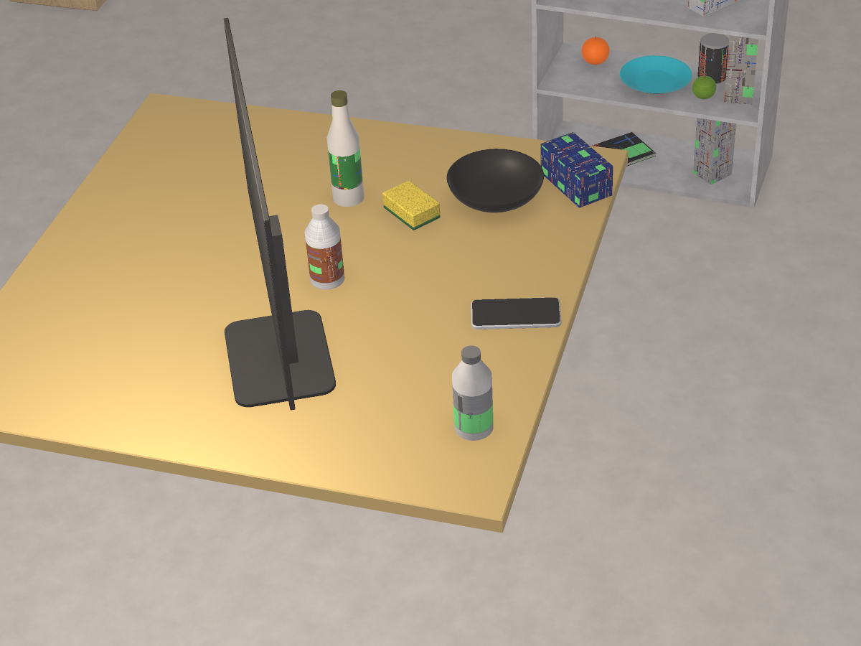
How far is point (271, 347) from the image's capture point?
280.2 cm

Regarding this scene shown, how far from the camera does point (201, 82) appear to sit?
4.75 meters

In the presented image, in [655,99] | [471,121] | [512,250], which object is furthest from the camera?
[471,121]

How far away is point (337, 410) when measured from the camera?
8.819 feet

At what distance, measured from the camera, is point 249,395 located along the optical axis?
2712 mm

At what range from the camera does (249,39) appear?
4.93 meters

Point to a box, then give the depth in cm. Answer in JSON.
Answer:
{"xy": [576, 169], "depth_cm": 306.2}

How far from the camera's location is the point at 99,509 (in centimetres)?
345.7

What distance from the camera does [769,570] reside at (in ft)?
10.65

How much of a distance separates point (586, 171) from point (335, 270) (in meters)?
0.52

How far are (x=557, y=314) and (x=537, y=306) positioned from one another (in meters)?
0.04

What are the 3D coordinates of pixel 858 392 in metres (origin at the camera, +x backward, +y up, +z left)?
(-3.627, -0.153, -0.947)

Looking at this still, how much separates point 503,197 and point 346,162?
0.31 meters

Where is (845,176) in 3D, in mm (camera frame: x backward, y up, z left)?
(-4253, 381, -1077)

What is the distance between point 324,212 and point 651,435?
41.78 inches

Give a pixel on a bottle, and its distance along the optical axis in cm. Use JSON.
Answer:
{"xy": [344, 154], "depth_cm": 304.6}

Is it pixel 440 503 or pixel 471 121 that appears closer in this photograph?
pixel 440 503

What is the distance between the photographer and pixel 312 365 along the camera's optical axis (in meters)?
2.76

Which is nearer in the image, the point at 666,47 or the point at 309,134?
the point at 309,134
